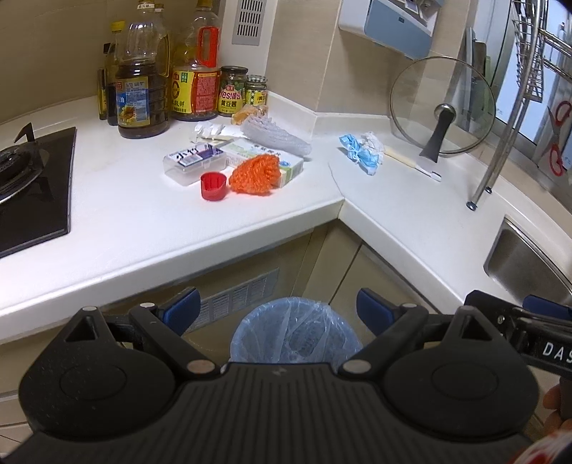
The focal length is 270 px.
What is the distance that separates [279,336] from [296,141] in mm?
399

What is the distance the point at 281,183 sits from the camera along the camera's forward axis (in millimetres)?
384

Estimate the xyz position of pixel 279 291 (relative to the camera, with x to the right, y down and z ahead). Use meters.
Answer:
(0.002, 0.123, 0.508)

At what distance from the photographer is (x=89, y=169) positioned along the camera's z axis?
0.355m

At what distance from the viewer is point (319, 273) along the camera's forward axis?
53.4 cm

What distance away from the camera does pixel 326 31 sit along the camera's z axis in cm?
44.0

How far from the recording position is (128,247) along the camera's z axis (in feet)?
0.836

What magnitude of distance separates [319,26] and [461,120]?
1.820ft

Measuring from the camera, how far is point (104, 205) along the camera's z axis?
11.75 inches

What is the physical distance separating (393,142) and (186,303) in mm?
738

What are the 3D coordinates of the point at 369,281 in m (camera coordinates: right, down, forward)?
(0.154, 0.090, 0.426)

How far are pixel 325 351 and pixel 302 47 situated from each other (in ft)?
2.228

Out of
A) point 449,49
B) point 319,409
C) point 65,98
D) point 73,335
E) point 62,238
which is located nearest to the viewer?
point 319,409

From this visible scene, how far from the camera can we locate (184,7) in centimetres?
41.9

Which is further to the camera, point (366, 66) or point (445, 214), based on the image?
point (366, 66)

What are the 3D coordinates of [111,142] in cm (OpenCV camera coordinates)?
(-32.7, -16.8, 43.2)

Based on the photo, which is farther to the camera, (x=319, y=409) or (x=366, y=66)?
(x=366, y=66)

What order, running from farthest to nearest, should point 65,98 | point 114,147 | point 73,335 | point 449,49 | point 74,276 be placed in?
point 449,49 → point 65,98 → point 114,147 → point 74,276 → point 73,335

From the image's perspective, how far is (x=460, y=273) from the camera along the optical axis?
1.018ft

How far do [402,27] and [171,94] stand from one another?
53.8 cm

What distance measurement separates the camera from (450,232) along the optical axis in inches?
15.27

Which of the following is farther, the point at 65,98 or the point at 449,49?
the point at 449,49

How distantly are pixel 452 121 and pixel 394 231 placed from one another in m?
0.464
